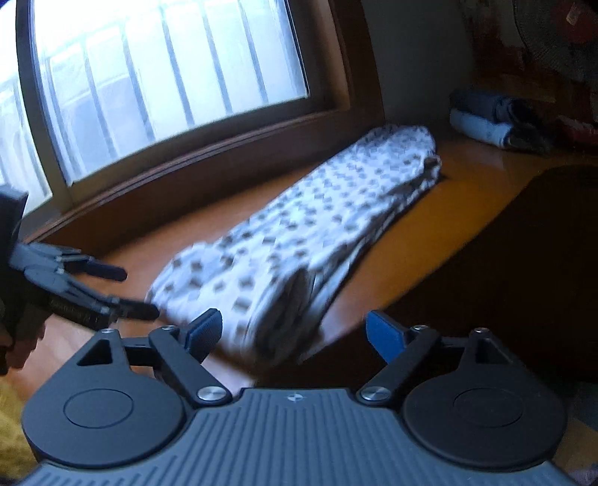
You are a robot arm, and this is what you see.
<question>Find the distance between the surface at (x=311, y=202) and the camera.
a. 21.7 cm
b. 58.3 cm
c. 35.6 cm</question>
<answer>c</answer>
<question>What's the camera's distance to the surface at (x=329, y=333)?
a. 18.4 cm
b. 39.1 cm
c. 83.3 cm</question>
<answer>a</answer>
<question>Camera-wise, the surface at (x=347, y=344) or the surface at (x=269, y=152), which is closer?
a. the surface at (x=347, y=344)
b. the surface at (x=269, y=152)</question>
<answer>a</answer>
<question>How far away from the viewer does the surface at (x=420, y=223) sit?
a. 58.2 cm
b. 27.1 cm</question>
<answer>b</answer>
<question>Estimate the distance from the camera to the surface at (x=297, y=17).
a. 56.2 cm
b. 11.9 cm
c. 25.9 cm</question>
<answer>a</answer>
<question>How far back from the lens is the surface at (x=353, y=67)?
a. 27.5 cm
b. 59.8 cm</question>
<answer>b</answer>
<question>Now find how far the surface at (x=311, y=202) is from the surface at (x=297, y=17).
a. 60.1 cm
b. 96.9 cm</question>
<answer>a</answer>
